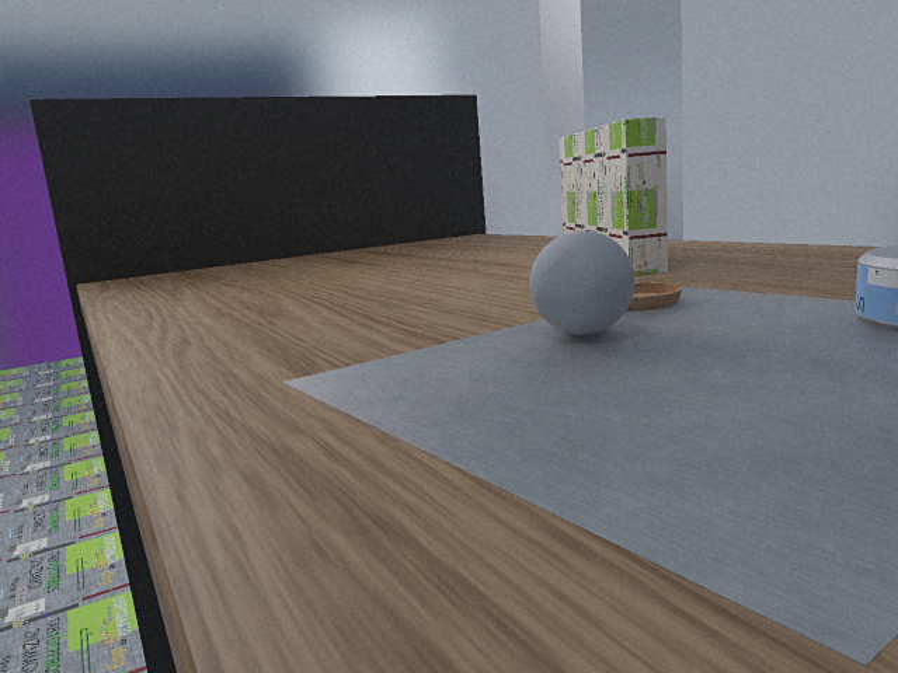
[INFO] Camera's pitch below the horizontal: 12 deg
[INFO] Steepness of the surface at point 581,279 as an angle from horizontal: 78 deg
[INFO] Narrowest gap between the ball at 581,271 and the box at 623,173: 18.5 centimetres
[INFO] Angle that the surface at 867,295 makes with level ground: 90 deg
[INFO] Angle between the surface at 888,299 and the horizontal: 90 deg
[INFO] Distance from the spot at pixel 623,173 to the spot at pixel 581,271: 25.0 centimetres
